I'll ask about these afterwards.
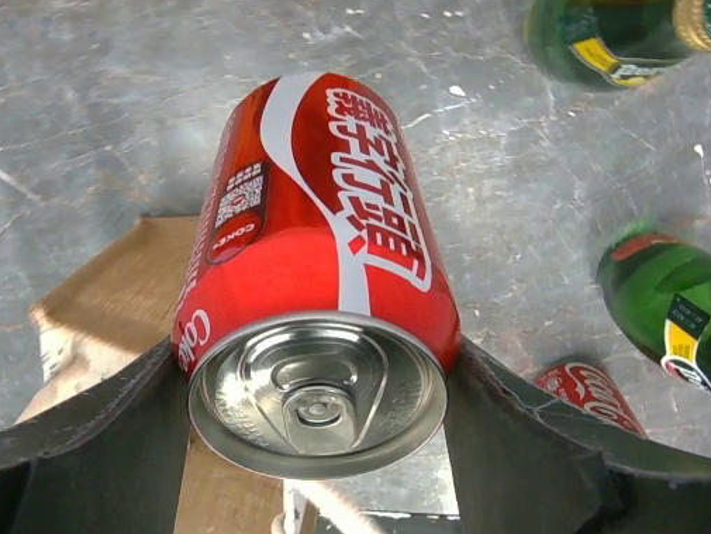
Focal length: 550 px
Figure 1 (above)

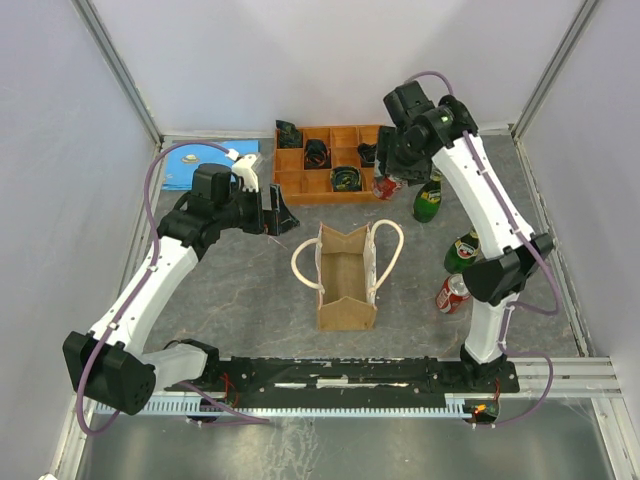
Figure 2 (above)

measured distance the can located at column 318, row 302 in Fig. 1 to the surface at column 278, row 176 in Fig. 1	38 mm
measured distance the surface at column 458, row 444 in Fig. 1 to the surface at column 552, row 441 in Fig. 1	48 mm
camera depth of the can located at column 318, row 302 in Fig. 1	102 mm
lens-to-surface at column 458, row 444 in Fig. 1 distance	126 mm
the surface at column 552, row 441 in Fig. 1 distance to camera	80 mm
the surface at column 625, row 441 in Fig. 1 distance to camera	81 mm
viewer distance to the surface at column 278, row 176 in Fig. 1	126 mm
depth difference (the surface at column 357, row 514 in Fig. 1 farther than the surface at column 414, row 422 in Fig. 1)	83 mm
